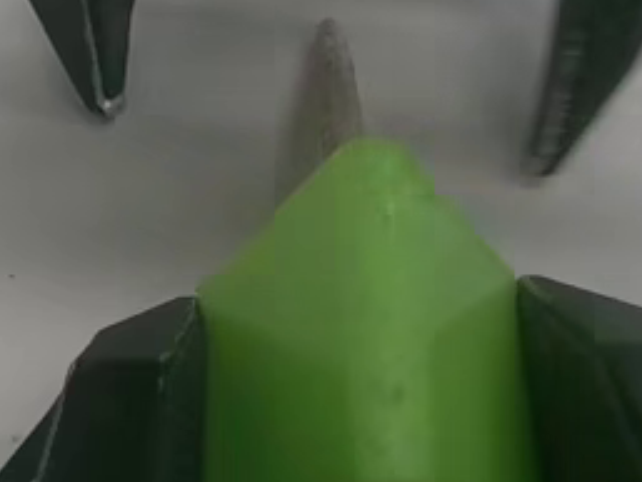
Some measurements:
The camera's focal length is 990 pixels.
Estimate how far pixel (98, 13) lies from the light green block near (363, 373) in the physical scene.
5.5 centimetres
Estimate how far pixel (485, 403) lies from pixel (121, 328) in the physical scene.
3.1 centimetres
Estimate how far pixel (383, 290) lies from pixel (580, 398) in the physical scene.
1.8 centimetres
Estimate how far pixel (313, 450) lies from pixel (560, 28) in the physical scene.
5.3 centimetres
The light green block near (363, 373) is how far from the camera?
7.7 centimetres
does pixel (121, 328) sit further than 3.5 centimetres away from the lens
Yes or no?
yes
